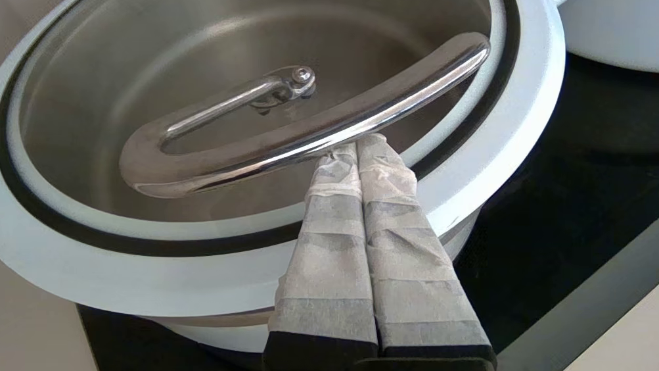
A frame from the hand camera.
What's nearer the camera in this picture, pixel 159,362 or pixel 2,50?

pixel 159,362

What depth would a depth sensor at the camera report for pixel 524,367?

approximately 28.1 centimetres

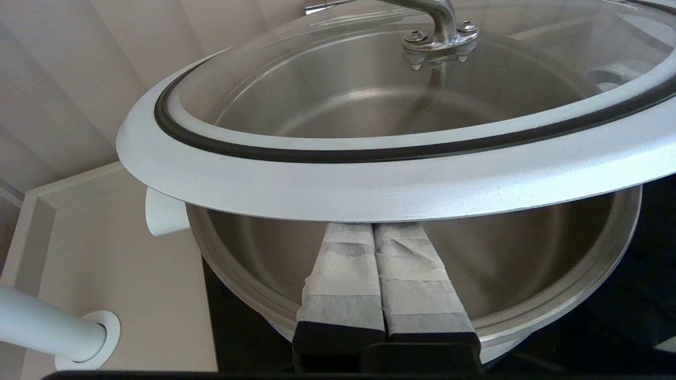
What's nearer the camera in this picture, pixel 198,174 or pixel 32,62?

pixel 198,174

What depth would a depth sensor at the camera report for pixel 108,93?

approximately 40.5 centimetres

